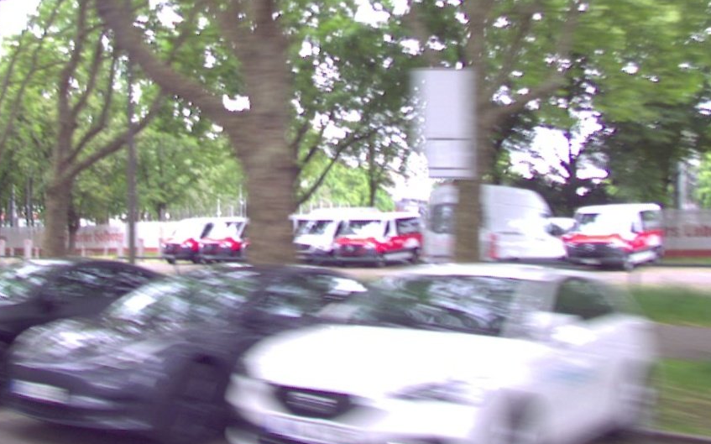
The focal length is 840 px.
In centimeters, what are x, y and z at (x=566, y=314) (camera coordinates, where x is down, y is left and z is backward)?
(60, -138, -598)

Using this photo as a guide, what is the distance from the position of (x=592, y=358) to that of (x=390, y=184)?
143 ft

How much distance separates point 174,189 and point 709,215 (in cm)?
3466

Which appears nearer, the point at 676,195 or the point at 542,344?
the point at 542,344

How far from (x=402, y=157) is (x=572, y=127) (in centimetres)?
2579

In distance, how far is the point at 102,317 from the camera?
7158 millimetres

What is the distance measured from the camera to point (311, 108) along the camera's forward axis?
1592 inches

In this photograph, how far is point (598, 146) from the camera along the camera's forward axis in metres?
36.3

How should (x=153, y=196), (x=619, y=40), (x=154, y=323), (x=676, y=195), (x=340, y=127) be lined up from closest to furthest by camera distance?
(x=154, y=323)
(x=340, y=127)
(x=619, y=40)
(x=676, y=195)
(x=153, y=196)

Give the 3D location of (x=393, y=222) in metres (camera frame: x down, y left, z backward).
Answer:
(0.02, -1.50, -37.73)

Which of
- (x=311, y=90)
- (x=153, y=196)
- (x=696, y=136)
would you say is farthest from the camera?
(x=153, y=196)

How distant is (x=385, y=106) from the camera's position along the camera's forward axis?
135 ft

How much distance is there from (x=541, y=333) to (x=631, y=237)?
27.1m

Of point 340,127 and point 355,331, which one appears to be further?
point 340,127

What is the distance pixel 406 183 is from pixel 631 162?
15.4 meters

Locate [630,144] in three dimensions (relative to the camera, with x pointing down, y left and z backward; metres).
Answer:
(-2.98, -10.62, -35.80)

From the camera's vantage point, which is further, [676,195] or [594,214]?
[676,195]

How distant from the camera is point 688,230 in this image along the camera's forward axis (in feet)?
126

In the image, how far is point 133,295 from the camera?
785 centimetres

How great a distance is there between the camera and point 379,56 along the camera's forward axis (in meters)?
41.7

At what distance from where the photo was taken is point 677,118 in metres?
35.2

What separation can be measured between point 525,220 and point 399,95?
1729 centimetres

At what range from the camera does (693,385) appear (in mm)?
9922
